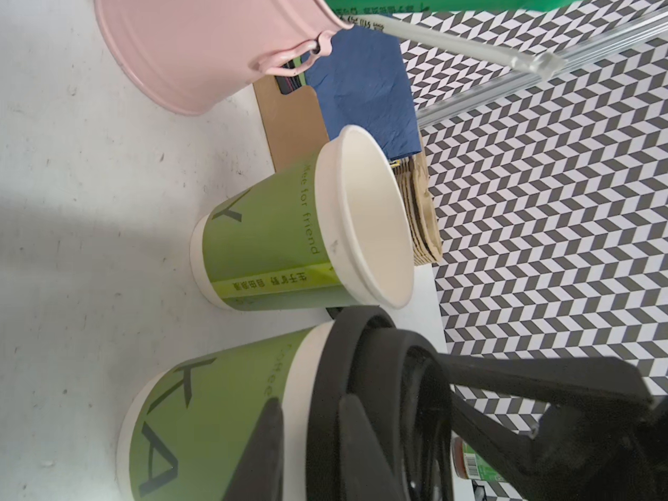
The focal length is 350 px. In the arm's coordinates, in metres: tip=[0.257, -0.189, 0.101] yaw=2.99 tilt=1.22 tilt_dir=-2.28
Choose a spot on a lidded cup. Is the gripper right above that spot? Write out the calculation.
Lidded cup: at (193, 415)
Spot straight below the gripper: (88, 402)
Error right in the image ≈ 0.021 m
Error up in the image ≈ -0.004 m
Image right, in the arm's axes = (cos(yaw), sin(yaw)) = (cos(2.99), sin(2.99)) = (-0.989, 0.151)
Image up, in the arm's axes = (-sin(yaw), cos(yaw)) = (-0.151, -0.989)
Move = error right × image right + error up × image up = 0.021 × (-0.989, 0.151) + (-0.004) × (-0.151, -0.989) = (-0.020, 0.007) m
Goal = tip + move = (0.257, -0.189) + (-0.020, 0.007) = (0.237, -0.182) m
Distance to move = √((-0.020)² + 0.007²) = 0.021 m
Lined up (within 0.02 m)? 0.021 ≥ 0.02, so no
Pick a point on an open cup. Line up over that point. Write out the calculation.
Open cup: at (270, 238)
Spot straight below the gripper: (88, 402)
Error right in the image ≈ 0.047 m
Error up in the image ≈ 0.070 m
Image right, in the arm's axes = (cos(yaw), sin(yaw)) = (cos(2.99), sin(2.99)) = (-0.989, 0.151)
Image up, in the arm's axes = (-sin(yaw), cos(yaw)) = (-0.151, -0.989)
Move = error right × image right + error up × image up = 0.047 × (-0.989, 0.151) + 0.070 × (-0.151, -0.989) = (-0.057, -0.062) m
Goal = tip + move = (0.257, -0.189) + (-0.057, -0.062) = (0.200, -0.251) m
Distance to move = √((-0.057)² + (-0.062)²) = 0.084 m
Lined up to begin with (within 0.02 m)? 0.084 ≥ 0.02, so no
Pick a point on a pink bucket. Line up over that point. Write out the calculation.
Pink bucket: at (210, 7)
Spot straight below the gripper: (88, 402)
Error right in the image ≈ -0.013 m (as if seen from straight overhead; perspective puts the point's pixel right of the landing spot)
Error up in the image ≈ 0.166 m
Image right, in the arm's axes = (cos(yaw), sin(yaw)) = (cos(2.99), sin(2.99)) = (-0.989, 0.151)
Image up, in the arm's axes = (-sin(yaw), cos(yaw)) = (-0.151, -0.989)
Move = error right × image right + error up × image up = -0.013 × (-0.989, 0.151) + 0.166 × (-0.151, -0.989) = (-0.012, -0.166) m
Goal = tip + move = (0.257, -0.189) + (-0.012, -0.166) = (0.245, -0.355) m
Distance to move = √((-0.012)² + (-0.166)²) = 0.166 m
Lined up to begin with (within 0.02 m)? 0.166 ≥ 0.02, so no
